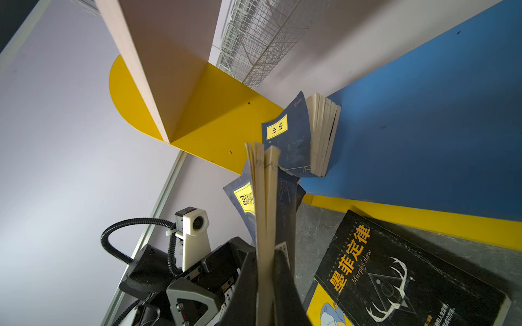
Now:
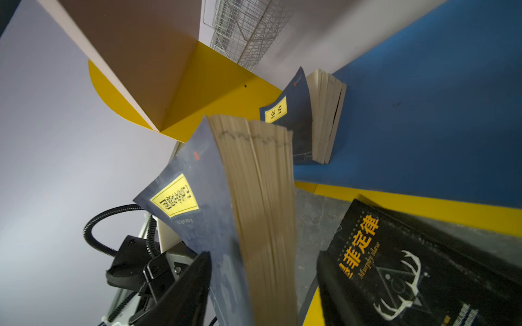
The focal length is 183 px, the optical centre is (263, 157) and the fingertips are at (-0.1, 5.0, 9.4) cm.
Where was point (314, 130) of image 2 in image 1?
[313, 146]
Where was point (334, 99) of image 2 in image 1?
[330, 119]
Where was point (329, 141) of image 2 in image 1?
[326, 156]
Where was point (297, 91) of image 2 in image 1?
[297, 111]
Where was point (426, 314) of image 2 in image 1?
[412, 315]
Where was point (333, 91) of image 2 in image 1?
[329, 112]
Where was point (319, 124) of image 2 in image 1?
[317, 141]
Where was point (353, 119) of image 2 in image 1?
[347, 137]
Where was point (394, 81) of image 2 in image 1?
[381, 106]
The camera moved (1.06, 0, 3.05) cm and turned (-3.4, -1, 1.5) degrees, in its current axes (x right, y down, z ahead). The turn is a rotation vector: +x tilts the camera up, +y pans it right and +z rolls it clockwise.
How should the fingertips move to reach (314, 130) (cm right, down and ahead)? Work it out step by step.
In image 1: (313, 146)
Lens distortion: small
Corrected for the turn = (313, 146) rotated by (3.4, 1, -1.5) degrees = (316, 134)
Shift in y = 134 - 130 = 4 px, too small to triangulate
Depth by eye ~ 26.2 cm
Right of the camera ~ 7.4 cm
Down from the camera ~ -3.6 cm
From the fingertips = (right, down, depth) - fingertips = (7.4, -3.6, 26.2) - (-0.1, 5.0, 9.4) = (7.5, -8.6, 16.8) cm
If I closed now, would that point be between the fingertips? no
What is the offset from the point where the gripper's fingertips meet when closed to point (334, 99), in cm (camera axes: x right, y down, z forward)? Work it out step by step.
In image 1: (330, 119)
Lens distortion: small
Corrected for the turn = (330, 119) rotated by (3.4, 1, -1.5) degrees = (333, 105)
Shift in y = 105 - 99 = 6 px, too small to triangulate
Depth by eye ~ 28.6 cm
Right of the camera ~ 11.1 cm
Down from the camera ~ -8.5 cm
From the fingertips = (right, down, depth) - fingertips = (11.1, -8.5, 28.6) - (-0.1, 5.0, 9.4) = (11.2, -13.5, 19.2) cm
If I closed now, would that point be between the fingertips? no
